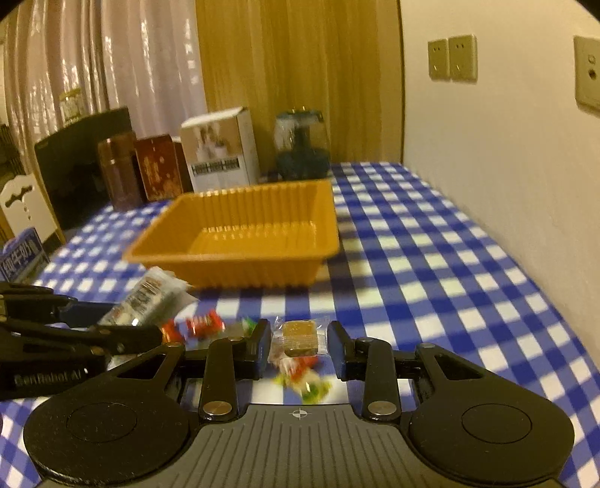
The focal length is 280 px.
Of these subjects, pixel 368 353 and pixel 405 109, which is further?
pixel 405 109

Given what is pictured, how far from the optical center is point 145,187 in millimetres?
611

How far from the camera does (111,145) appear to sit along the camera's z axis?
52.1 cm

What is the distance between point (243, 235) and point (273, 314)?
19.5 cm

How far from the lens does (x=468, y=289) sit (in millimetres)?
301

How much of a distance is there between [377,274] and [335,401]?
180mm

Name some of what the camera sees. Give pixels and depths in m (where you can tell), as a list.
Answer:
- nut-cake packet (150, 297)
- orange tray (240, 258): 0.295 m
- small clear-wrapped brown candy (299, 336)
- wall (506, 149): 0.301 m

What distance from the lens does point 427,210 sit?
0.47 metres

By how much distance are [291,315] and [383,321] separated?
98 mm

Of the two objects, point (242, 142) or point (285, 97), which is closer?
point (242, 142)

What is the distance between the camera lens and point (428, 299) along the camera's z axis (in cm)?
29.9

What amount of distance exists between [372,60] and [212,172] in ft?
1.59

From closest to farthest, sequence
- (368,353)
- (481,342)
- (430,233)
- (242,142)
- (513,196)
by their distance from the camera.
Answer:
(368,353), (481,342), (513,196), (430,233), (242,142)

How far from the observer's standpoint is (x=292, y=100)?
24.43 inches

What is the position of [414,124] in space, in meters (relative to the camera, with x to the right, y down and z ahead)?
(0.290, -0.338, 0.600)

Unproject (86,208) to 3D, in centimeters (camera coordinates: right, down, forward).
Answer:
(-78.3, -18.9, 80.9)

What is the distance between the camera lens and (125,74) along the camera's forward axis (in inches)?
44.42

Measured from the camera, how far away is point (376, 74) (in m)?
0.58
